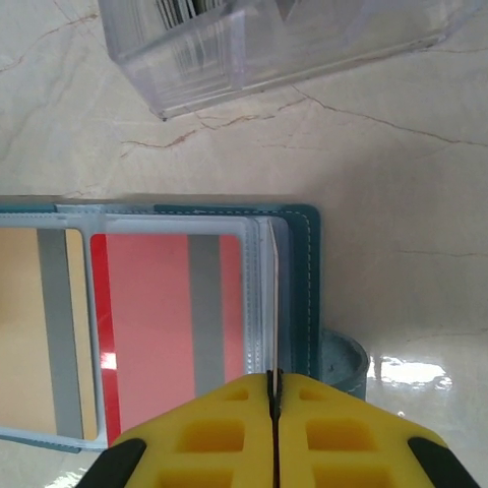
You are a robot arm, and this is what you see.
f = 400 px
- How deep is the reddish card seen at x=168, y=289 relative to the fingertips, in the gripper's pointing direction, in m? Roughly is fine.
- 0.05 m
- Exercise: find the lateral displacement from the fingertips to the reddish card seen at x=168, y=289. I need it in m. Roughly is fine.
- 0.04 m to the left
